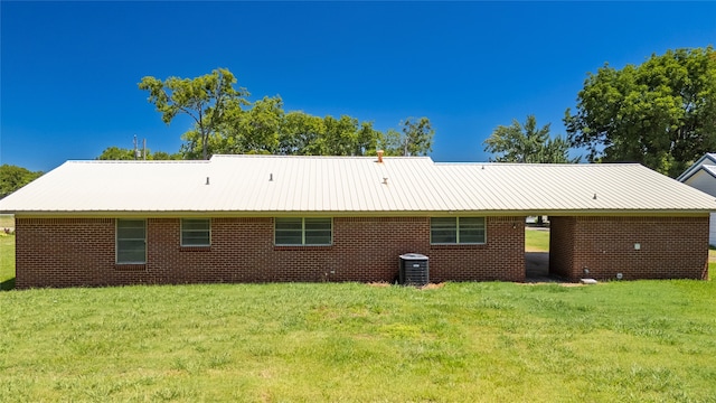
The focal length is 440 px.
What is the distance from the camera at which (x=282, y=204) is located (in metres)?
12.2

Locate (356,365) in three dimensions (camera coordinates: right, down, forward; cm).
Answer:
(-2, 225, 600)

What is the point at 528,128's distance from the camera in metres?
45.9

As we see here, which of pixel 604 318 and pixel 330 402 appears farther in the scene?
pixel 604 318

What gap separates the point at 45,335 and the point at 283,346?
4114mm

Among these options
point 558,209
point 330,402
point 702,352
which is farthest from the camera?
point 558,209

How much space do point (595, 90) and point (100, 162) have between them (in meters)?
34.7

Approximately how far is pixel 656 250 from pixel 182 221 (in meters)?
13.8

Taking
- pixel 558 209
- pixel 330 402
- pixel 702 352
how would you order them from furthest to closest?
pixel 558 209, pixel 702 352, pixel 330 402

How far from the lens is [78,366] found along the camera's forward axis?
19.5 ft

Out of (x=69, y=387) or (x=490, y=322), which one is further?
(x=490, y=322)

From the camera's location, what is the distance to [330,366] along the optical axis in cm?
597

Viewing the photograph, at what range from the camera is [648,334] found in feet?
24.3

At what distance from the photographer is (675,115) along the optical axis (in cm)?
2989

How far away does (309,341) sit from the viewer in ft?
22.8

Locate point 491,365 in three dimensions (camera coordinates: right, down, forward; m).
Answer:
(1.85, 2.27, 6.04)

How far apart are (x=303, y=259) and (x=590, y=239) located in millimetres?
8407

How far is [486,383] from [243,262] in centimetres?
839

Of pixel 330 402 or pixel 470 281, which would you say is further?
pixel 470 281

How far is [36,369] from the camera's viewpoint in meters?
5.82

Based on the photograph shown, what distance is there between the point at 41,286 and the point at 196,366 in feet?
28.3

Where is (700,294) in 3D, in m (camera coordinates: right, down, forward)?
(8.46, 2.30, 10.77)

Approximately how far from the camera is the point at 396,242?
1255 centimetres
